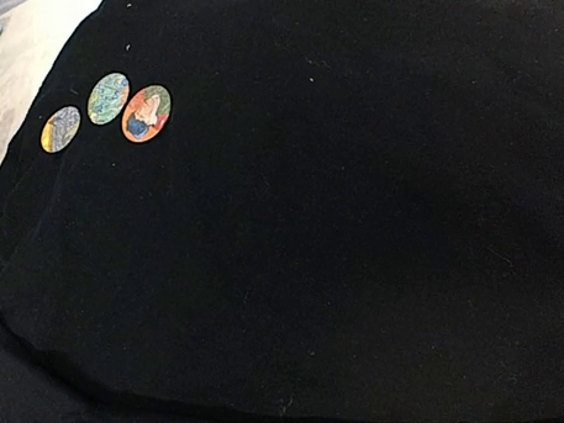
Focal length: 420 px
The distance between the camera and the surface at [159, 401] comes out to 0.225 metres.
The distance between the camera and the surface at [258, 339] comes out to 0.212 metres.
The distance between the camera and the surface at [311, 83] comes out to 0.239 metres.
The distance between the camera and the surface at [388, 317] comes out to 0.192 metres.
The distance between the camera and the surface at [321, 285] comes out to 0.208 metres.
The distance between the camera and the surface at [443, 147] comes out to 0.203 metres.
